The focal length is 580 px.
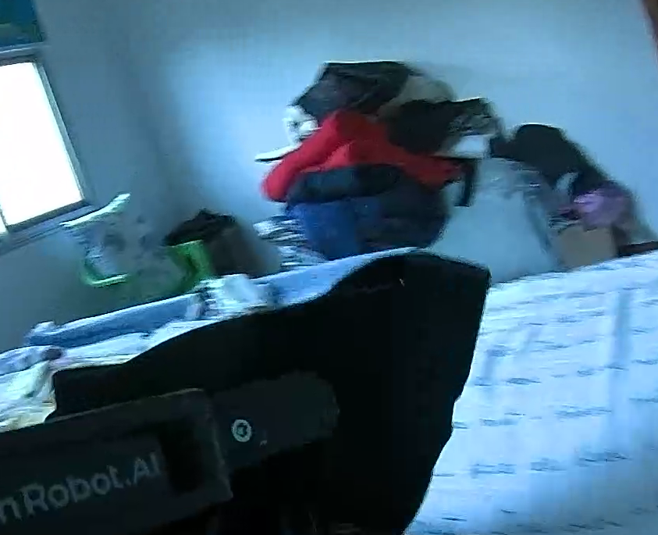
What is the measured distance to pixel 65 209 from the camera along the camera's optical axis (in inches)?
110.27

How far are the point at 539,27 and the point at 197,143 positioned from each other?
1897 mm

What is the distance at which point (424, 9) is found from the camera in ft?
7.839

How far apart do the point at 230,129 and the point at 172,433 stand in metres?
3.094

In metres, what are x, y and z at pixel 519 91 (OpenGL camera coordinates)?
(0.818, 0.764, -2.319)

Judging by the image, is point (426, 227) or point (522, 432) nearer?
point (522, 432)

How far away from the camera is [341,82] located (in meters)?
2.168

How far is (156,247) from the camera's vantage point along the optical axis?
278.3 cm

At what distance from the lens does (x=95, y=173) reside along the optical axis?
9.814 ft

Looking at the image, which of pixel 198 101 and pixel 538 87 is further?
pixel 198 101

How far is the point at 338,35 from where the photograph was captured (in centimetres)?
260.3

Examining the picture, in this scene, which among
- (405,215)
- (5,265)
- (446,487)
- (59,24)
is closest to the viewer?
(446,487)

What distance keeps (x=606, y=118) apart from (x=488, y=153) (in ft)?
2.009

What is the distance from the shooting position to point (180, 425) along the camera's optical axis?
0.213 feet

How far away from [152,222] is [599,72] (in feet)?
7.888

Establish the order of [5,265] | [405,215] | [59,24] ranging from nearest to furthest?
1. [405,215]
2. [5,265]
3. [59,24]

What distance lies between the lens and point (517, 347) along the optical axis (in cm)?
55.5

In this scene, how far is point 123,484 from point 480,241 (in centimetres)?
200.6

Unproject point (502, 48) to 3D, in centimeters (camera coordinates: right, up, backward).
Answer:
(75.1, 95.1, -229.5)

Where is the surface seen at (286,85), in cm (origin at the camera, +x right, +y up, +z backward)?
(-19.2, 91.2, -280.1)

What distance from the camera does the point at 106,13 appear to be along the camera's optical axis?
3150 millimetres

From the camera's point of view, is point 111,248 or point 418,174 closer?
point 418,174

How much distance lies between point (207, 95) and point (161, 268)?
3.326 feet
